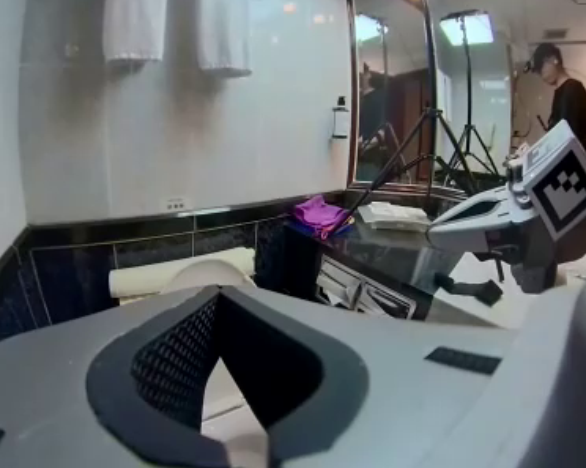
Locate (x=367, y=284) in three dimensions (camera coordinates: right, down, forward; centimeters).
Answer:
(20.8, 14.2, 70.7)

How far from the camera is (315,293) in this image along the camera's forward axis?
2.871 feet

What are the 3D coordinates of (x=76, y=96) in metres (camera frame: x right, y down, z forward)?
(-0.487, -0.295, 0.331)

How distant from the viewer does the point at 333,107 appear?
0.887 metres

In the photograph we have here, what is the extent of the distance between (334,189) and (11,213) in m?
1.094

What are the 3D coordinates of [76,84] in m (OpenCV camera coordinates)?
(-0.484, -0.325, 0.318)

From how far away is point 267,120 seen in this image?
0.708 metres

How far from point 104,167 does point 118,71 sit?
252 mm

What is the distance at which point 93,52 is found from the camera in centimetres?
31.1

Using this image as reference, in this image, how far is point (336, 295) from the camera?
784 millimetres

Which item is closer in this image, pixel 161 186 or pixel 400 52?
pixel 161 186

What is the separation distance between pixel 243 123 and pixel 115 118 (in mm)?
375

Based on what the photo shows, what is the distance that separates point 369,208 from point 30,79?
46.53 inches

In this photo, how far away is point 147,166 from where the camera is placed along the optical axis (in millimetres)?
516

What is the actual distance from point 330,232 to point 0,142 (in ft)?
3.036

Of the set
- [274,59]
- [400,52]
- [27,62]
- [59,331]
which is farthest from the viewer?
[400,52]

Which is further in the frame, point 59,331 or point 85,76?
point 85,76

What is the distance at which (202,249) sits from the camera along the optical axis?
0.726 metres

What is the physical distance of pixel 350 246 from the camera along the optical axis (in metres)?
0.786

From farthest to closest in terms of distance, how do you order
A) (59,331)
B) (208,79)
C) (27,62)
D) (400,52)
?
(400,52) > (208,79) > (27,62) > (59,331)

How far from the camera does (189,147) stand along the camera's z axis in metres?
0.574

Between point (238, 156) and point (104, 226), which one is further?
point (238, 156)

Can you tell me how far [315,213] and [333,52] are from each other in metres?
0.645
